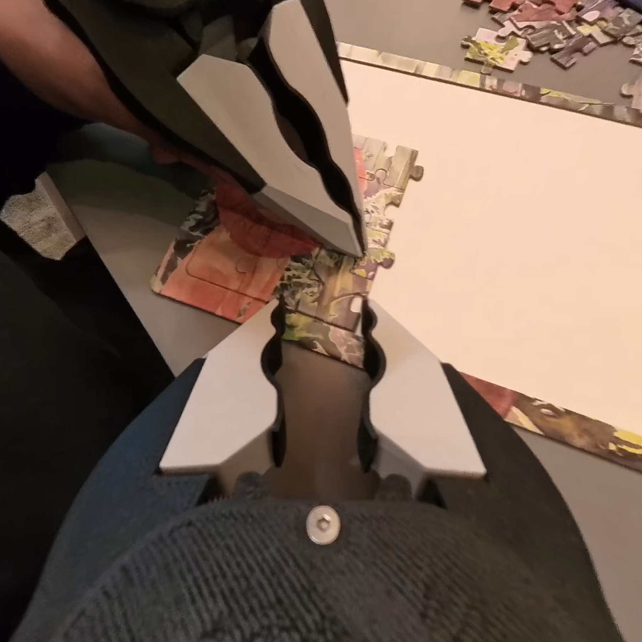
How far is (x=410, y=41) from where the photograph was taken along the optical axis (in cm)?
21.3

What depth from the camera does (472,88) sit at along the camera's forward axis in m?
0.198

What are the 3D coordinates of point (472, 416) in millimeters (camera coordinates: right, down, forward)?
(39, 25, 73)

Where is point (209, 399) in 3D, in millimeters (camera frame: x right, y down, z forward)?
(-31, 22, 78)

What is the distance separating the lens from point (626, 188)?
0.171 m

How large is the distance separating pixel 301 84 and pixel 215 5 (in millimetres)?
36

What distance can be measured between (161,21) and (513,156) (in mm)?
193

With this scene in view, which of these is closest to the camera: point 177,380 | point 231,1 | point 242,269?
point 177,380

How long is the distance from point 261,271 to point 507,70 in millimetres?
222

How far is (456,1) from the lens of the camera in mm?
223

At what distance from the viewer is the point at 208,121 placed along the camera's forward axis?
10.2cm

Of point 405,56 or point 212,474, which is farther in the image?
point 405,56

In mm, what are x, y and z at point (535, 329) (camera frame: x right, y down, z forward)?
(113, 5, 150)

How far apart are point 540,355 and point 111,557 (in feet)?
0.587

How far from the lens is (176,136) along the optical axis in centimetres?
9.8

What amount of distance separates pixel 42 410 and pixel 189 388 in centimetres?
7.5

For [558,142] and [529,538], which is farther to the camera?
[558,142]

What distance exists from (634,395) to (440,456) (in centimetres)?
14.7

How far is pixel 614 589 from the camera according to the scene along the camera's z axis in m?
0.118

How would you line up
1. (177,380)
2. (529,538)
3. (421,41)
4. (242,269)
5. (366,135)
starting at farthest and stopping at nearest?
(421,41) → (366,135) → (242,269) → (177,380) → (529,538)

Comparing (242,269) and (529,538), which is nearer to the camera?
(529,538)

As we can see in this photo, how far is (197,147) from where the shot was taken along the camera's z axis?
0.101 metres

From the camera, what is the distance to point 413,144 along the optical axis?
18.7 centimetres
